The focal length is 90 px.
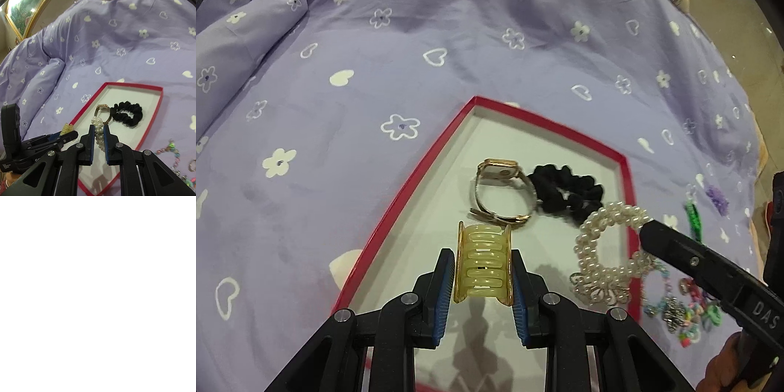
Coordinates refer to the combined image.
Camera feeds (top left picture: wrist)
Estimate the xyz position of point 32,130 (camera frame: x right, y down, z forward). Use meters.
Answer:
(-0.371, 0.178, 0.409)

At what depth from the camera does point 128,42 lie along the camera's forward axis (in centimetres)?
33.7

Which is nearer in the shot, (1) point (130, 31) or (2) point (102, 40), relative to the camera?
(1) point (130, 31)

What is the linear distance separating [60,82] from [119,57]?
0.43 metres

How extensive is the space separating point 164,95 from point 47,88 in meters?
0.64

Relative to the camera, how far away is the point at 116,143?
77 millimetres

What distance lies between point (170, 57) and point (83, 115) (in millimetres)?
374

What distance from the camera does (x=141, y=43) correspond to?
1.025 feet

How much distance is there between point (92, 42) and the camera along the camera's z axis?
417 millimetres

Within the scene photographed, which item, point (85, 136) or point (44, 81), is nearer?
point (85, 136)

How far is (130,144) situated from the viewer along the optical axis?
167mm

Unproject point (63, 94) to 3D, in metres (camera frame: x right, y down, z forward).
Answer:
(-0.188, -0.022, 0.484)

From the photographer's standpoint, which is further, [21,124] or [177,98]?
[21,124]

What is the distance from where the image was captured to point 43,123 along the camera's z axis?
396 mm

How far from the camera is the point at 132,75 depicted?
30.0 cm

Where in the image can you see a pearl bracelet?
(99, 129)

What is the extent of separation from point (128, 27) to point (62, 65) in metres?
0.53

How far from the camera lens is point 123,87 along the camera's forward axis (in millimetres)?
296
